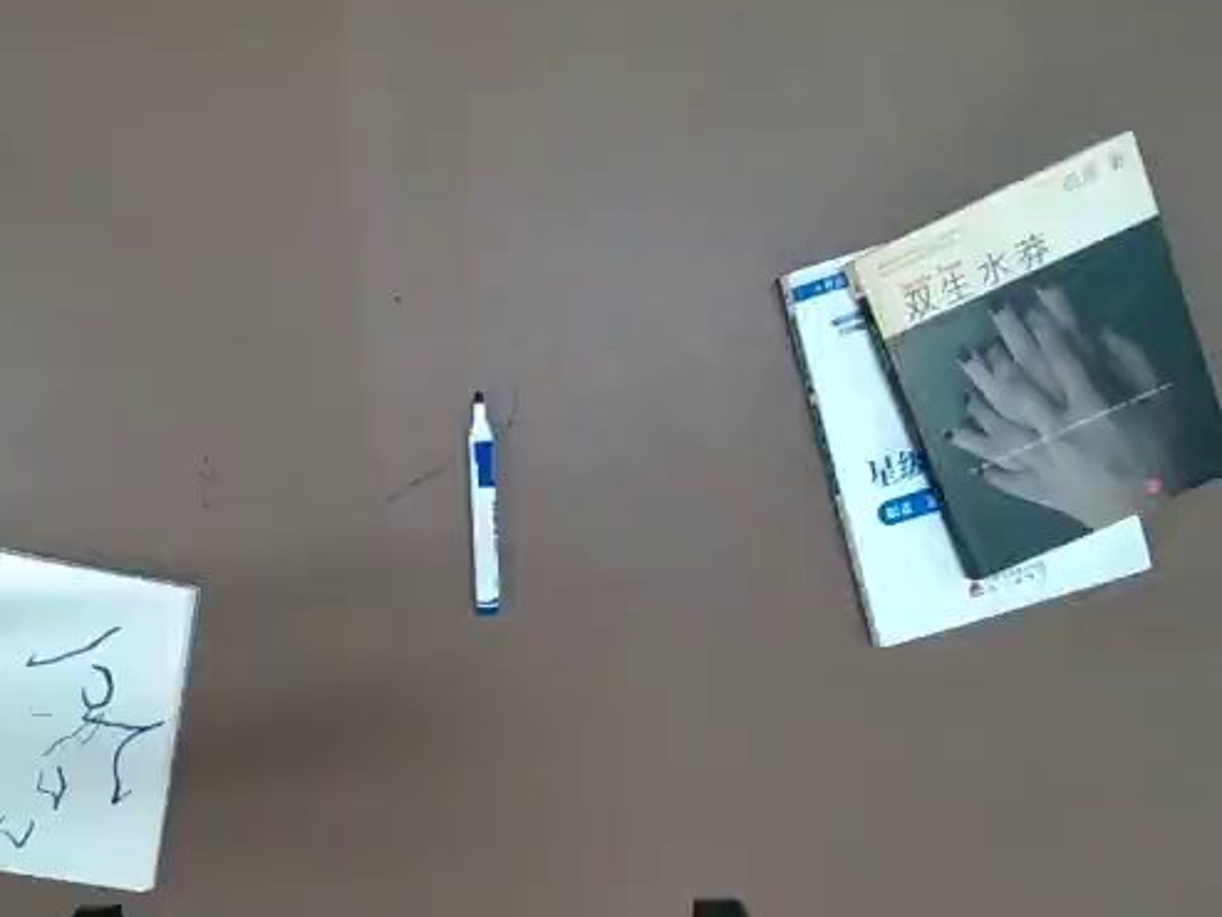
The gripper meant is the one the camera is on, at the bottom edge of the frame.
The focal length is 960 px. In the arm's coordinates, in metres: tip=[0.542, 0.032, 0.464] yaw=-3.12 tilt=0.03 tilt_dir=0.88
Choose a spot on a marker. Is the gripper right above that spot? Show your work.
Marker: pixel (484, 506)
Going straight down, the gripper lands at: (476, 558)
Gap right in the image: about 0.005 m
Gap up in the image: about 0.033 m
Image right, in the arm's axes = (cos(yaw), sin(yaw)) = (cos(-3.12), sin(-3.12)) = (-1.000, -0.022)
Image up, in the arm's axes = (-sin(yaw), cos(yaw)) = (0.022, -1.000)
Move = gap right * image right + gap up * image up = 0.005 * (-1.000, -0.022) + 0.033 * (0.022, -1.000) = (-0.004, -0.033) m
Goal = tip + move = (0.542, 0.032) + (-0.004, -0.033) = (0.538, -0.001) m
Length of the move = sqrt((-0.004)^2 + (-0.033)^2) = 0.033 m
Lined up (within 0.02 m)? 0.033 >= 0.02, so no
